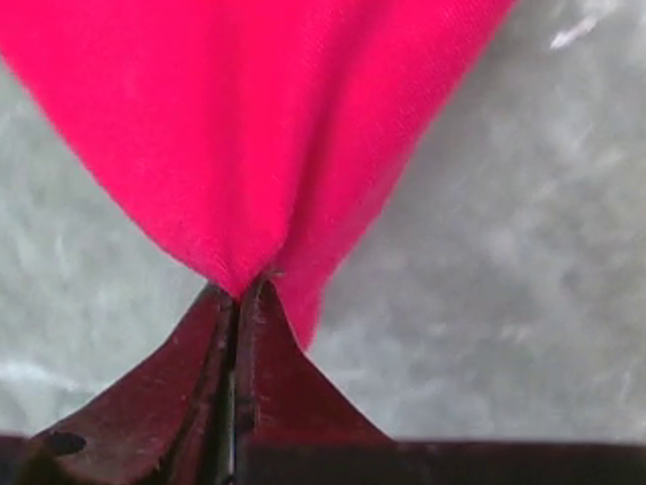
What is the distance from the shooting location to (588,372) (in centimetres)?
21.2

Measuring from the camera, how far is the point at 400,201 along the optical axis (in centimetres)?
19.0

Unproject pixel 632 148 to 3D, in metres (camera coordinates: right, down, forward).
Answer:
(0.070, -0.021, 0.183)

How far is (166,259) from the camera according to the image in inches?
7.83

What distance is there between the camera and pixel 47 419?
0.224 m

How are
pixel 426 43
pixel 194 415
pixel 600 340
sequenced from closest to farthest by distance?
pixel 194 415 → pixel 426 43 → pixel 600 340

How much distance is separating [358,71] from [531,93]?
44 mm

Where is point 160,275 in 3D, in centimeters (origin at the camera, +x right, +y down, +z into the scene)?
(-4.2, 0.8, 20.1)

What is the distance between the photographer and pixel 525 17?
169 mm

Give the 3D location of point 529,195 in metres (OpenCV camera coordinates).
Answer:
(0.048, -0.011, 0.189)

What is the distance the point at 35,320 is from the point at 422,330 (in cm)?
10.2

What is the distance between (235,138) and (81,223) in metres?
0.059

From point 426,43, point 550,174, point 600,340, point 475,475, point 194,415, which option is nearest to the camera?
point 475,475

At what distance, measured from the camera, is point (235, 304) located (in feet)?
0.421

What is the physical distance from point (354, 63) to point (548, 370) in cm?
10.2

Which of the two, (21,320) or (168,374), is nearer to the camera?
(168,374)

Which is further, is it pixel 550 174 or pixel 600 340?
pixel 600 340

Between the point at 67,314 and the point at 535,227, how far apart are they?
0.397ft

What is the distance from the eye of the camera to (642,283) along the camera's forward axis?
199mm

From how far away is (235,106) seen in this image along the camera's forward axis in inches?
6.21

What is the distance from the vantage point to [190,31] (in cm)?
15.7

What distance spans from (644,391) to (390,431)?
2.64 inches
